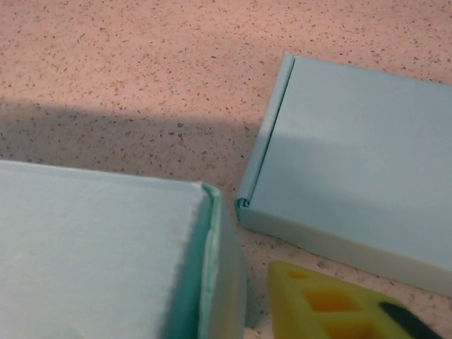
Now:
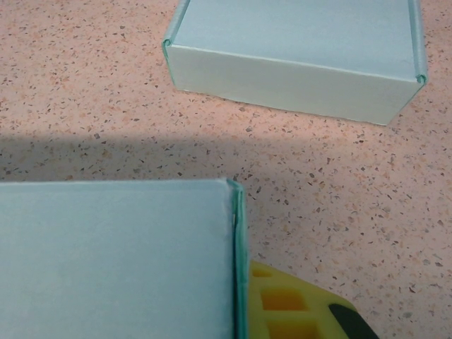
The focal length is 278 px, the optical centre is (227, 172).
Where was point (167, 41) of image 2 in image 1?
[242, 200]
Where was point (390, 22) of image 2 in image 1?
out of view
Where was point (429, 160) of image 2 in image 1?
out of view
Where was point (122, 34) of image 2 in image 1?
[180, 135]
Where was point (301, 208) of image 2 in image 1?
out of view
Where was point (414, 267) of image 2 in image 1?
out of view
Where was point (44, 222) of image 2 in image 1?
moved
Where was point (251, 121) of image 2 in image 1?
hidden
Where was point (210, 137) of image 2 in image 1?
hidden
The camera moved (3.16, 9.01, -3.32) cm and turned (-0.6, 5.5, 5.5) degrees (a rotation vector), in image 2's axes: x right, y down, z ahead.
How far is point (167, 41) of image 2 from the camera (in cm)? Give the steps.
Same point in image 1: (242, 200)
Lens distortion: small
With the camera's turn undone = (242, 200) rotated by (0.6, -5.5, -5.5) degrees = (218, 197)
Disparity in y = 197 - 41 = 156 px
Pixels from centre = 197 - 172 = 25 px
Depth = (focal length × move down - pixels from centre × move ahead) / disparity = (278 × 9.01 - 25 × (-3.32)) / 156 = (2504.78 - (-83)) / 156 = 2587.78 / 156 = 16.6 cm
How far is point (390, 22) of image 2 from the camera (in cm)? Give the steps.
Same point in image 1: out of view, so can't triangulate
Estimated depth ≈ 16.8 cm
